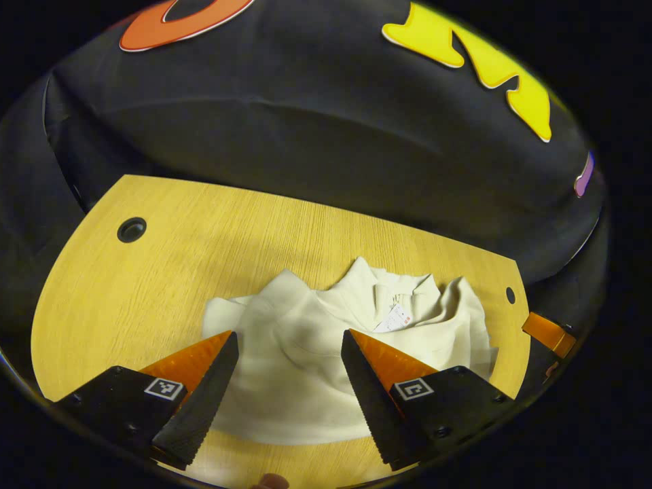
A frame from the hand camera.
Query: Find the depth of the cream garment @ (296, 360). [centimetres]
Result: Close to 21.2 centimetres.
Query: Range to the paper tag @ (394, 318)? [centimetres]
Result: Somewhere near 29.0 centimetres.
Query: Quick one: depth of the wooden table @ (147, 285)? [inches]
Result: Maybe 8.2 inches.
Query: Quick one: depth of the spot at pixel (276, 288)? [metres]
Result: Roughly 0.253 metres from the viewpoint.
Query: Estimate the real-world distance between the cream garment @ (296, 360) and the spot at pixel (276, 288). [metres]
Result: I get 0.101 metres.
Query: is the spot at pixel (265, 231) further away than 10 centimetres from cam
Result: yes
